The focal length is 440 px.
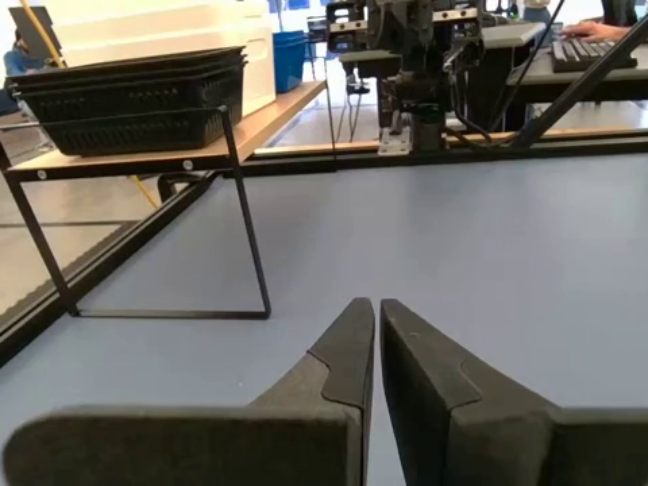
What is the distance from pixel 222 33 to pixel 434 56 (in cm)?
36.2

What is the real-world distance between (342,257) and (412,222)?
0.377ft

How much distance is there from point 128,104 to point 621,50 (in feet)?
2.142

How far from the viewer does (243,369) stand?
13.32 inches

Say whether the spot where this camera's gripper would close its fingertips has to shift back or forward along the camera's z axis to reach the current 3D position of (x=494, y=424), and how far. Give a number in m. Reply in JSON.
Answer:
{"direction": "back", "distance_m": 0.065}

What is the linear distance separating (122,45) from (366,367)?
1.492 feet

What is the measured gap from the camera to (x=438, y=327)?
35.4 cm

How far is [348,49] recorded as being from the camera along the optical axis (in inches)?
21.69

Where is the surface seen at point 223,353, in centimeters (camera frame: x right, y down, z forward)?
(-8.2, 9.0, 35.8)

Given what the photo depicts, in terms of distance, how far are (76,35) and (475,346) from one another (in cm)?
47.0

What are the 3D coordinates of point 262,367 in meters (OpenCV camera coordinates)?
(-0.047, 0.097, 0.337)

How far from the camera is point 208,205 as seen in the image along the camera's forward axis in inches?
26.57

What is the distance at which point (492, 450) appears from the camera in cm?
4.4

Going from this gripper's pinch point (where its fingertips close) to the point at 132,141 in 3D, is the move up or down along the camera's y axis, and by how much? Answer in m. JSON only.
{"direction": "up", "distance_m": 0.100}

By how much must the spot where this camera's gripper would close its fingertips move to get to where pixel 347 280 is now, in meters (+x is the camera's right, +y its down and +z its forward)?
(0.011, 0.017, 0.327)

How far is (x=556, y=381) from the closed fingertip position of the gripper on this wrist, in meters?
0.241

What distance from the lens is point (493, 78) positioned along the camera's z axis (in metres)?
1.043

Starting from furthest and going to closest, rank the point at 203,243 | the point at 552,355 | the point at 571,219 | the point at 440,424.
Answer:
the point at 203,243, the point at 571,219, the point at 552,355, the point at 440,424

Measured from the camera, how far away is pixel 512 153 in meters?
0.698

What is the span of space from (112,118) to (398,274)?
28.4 cm

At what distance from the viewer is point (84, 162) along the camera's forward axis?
13.88 inches

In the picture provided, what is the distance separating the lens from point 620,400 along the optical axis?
0.267 meters

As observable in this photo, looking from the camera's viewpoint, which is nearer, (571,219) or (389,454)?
(389,454)

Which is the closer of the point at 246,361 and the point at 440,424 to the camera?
the point at 440,424

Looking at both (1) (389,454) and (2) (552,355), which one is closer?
(1) (389,454)

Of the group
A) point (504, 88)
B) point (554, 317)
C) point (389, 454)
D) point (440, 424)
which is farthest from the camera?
point (504, 88)

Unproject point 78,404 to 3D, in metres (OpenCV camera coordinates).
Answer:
(-0.182, 0.120, 0.324)
